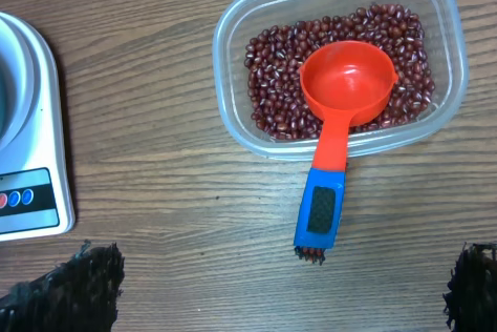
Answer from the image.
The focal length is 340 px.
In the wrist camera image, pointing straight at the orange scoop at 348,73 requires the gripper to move up.
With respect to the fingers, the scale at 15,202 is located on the left.
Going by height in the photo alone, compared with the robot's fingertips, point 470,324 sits lower.
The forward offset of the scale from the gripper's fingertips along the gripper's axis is 19 cm.
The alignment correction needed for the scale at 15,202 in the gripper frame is 26 cm to the left and 11 cm down.
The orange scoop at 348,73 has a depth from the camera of 26 cm.
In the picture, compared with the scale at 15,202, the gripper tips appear lower.
